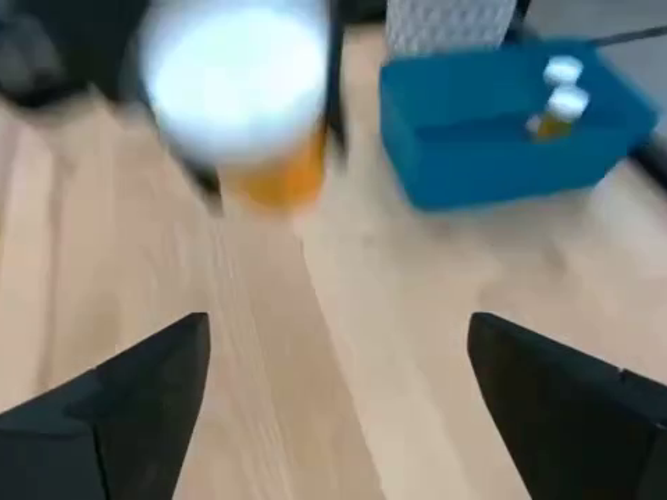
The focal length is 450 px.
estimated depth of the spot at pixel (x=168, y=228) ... 36 centimetres
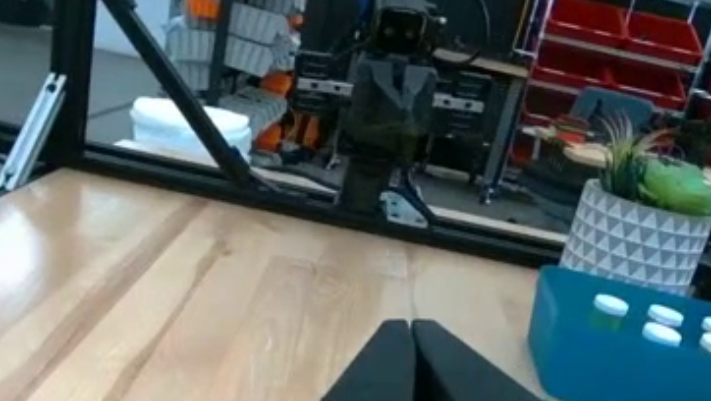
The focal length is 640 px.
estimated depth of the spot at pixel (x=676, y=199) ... 62 centimetres
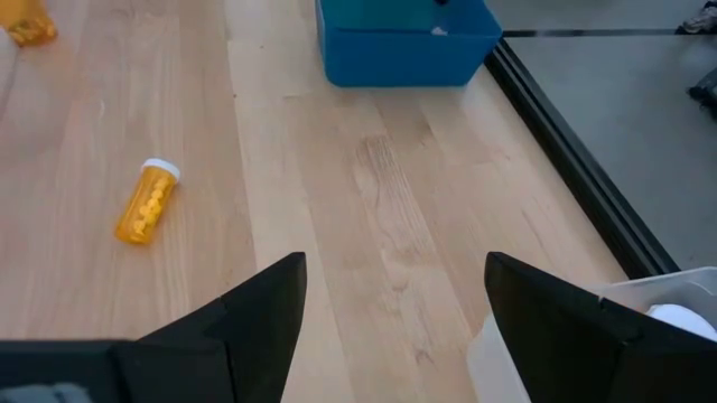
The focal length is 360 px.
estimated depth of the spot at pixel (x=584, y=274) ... 30 centimetres
